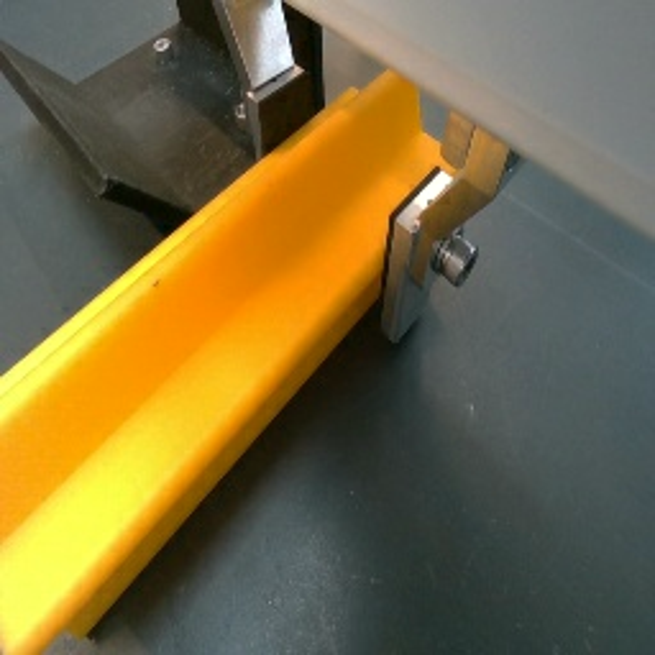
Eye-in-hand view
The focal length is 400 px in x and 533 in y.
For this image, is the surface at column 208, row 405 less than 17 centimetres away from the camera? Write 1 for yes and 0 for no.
1

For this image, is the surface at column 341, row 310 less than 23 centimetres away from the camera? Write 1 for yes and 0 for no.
1

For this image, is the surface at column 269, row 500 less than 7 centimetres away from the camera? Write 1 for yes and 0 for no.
0

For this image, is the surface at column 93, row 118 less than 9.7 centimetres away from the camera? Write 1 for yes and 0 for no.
0

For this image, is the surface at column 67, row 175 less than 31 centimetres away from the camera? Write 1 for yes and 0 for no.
1

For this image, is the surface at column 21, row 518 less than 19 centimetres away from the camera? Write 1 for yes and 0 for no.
1

